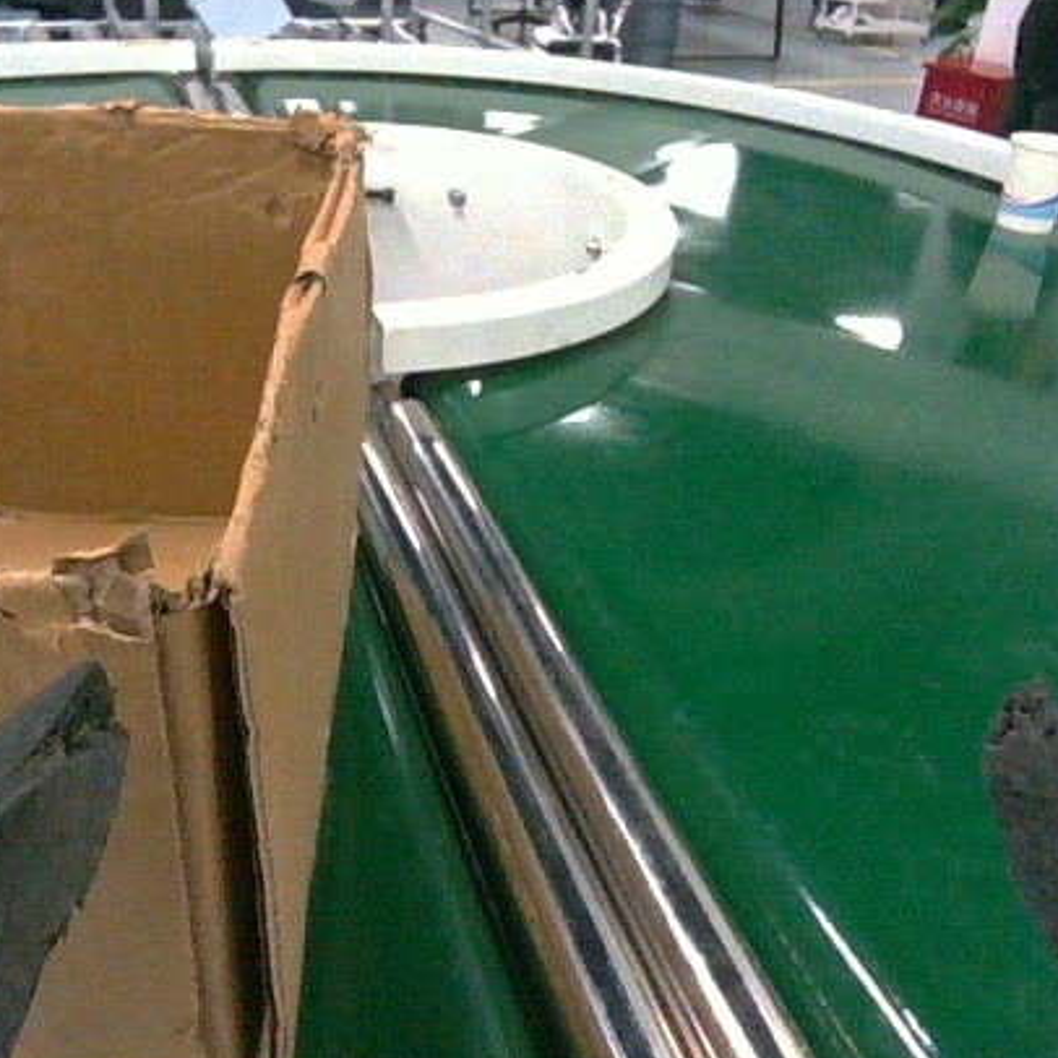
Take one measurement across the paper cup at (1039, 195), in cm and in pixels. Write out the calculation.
True span: about 10.1 cm
Edge pixels: (1034, 233), (1050, 133)
Span in the image = sqrt((1050 - 1034)^2 + (233 - 133)^2) = 101 px
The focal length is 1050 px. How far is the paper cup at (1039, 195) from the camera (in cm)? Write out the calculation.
Distance from the camera = focal length * true span / span in the image = 1050 * 10.1 / 101 = 105.0 cm
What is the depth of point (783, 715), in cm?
42.8
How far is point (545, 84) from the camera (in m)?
1.519
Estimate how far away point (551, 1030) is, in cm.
31.1
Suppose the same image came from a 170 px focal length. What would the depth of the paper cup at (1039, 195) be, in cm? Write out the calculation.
Distance from the camera = focal length * true span / span in the image = 170 * 10.1 / 101 = 17.0 cm
